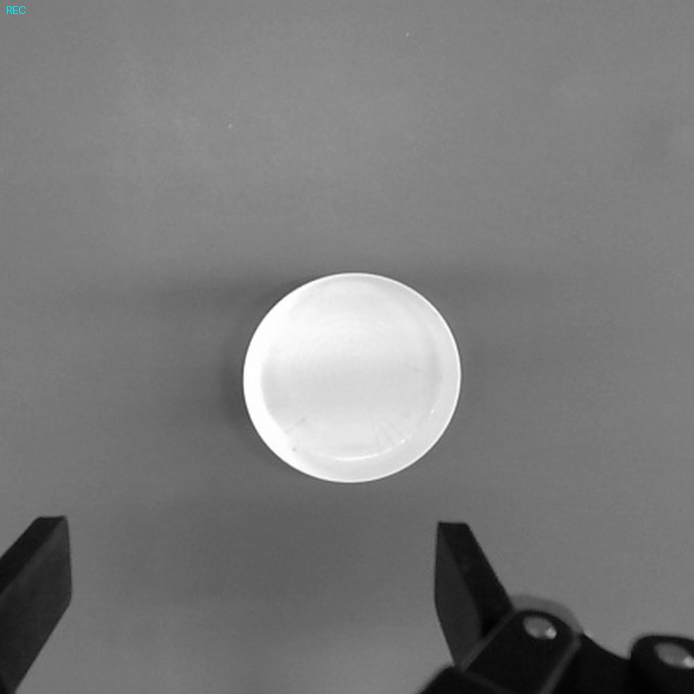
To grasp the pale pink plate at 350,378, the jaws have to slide right.
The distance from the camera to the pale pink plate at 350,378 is 54.7 centimetres.
